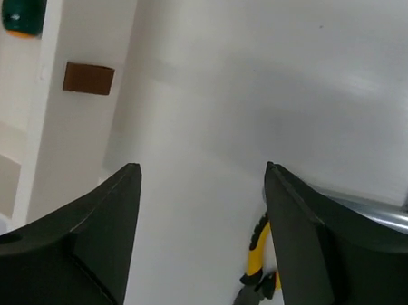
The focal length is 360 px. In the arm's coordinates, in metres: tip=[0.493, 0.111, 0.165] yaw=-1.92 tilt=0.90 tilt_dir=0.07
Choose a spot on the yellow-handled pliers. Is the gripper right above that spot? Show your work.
Yellow-handled pliers: at (256, 283)
Going straight down, the gripper lands at: (296, 134)
Offset right in the image ~ -0.032 m
Offset up in the image ~ -0.137 m
Image right, in the arm's axes = (cos(yaw), sin(yaw)) = (cos(-1.92), sin(-1.92)) = (-0.342, -0.940)
Image up, in the arm's axes = (-sin(yaw), cos(yaw)) = (0.940, -0.342)
Move = offset right * image right + offset up * image up = -0.032 * (-0.342, -0.940) + (-0.137) * (0.940, -0.342) = (-0.118, 0.077) m
Goal = tip + move = (0.493, 0.111) + (-0.118, 0.077) = (0.375, 0.188) m
Distance to move = sqrt((-0.118)**2 + 0.077**2) = 0.141 m
Lined up (within 0.02 m)? 0.141 >= 0.02, so no
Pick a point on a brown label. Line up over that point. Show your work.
Brown label: at (89, 78)
Going straight down, the gripper lands at: (296, 134)
Offset right in the image ~ -0.123 m
Offset up in the image ~ 0.046 m
Image right, in the arm's axes = (cos(yaw), sin(yaw)) = (cos(-1.92), sin(-1.92)) = (-0.342, -0.940)
Image up, in the arm's axes = (-sin(yaw), cos(yaw)) = (0.940, -0.342)
Move = offset right * image right + offset up * image up = -0.123 * (-0.342, -0.940) + 0.046 * (0.940, -0.342) = (0.085, 0.100) m
Goal = tip + move = (0.493, 0.111) + (0.085, 0.100) = (0.578, 0.211) m
Distance to move = sqrt(0.085**2 + 0.100**2) = 0.131 m
Lined up already (within 0.02 m)? 0.131 >= 0.02, so no
